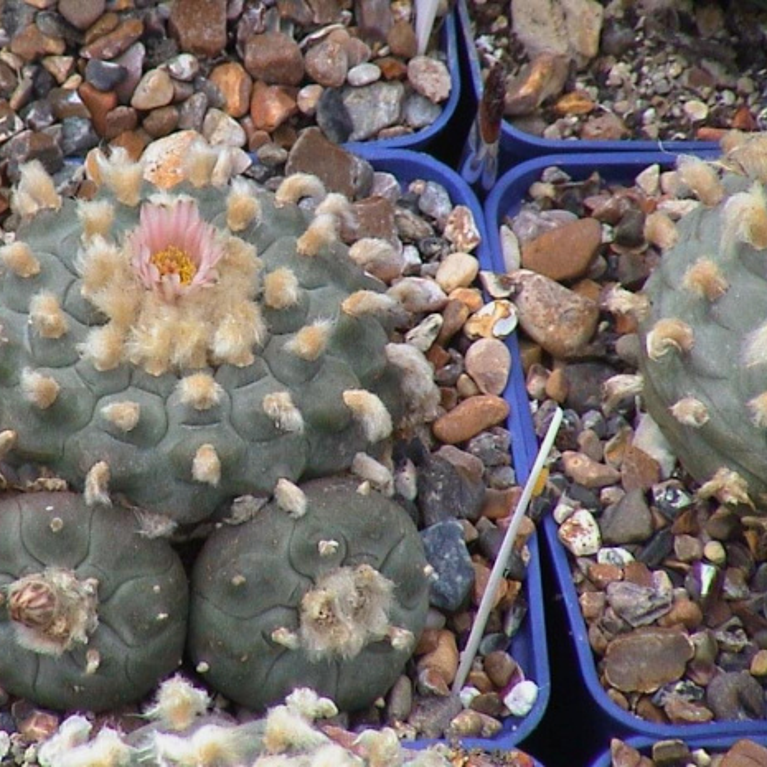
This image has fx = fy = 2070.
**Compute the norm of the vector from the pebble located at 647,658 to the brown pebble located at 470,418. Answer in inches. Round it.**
2 inches

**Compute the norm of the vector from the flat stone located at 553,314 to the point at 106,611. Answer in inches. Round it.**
4 inches

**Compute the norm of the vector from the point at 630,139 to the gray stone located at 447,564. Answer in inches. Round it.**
5 inches

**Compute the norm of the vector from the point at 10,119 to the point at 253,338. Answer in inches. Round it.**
4 inches

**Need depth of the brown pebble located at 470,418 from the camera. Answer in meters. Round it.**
0.37 meters

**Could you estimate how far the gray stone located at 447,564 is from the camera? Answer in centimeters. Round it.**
35 centimeters

